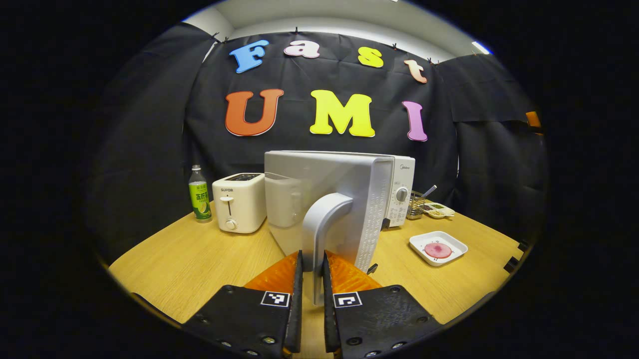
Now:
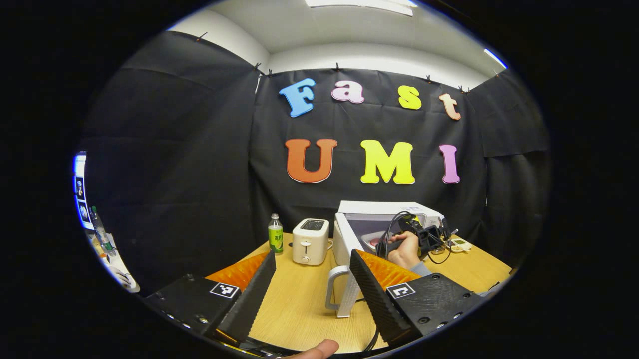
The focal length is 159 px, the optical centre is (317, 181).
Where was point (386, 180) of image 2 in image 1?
[341, 131]
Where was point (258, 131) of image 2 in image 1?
[201, 89]
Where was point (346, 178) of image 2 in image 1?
[293, 129]
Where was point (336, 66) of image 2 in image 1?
[295, 29]
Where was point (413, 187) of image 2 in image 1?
[373, 141]
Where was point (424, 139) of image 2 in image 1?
[385, 95]
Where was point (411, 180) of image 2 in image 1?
[370, 133]
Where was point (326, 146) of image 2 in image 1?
[270, 96]
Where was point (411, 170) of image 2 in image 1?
[370, 122]
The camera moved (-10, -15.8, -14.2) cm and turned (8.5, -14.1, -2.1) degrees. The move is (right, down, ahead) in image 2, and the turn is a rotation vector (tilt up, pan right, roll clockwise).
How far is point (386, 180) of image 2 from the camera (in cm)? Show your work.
Same point in image 1: (341, 131)
Lens distortion: too large to triangulate
Estimated depth ~ 92.3 cm
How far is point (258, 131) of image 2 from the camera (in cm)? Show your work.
Same point in image 1: (201, 89)
Lens distortion: too large to triangulate
Estimated depth ~ 98.1 cm
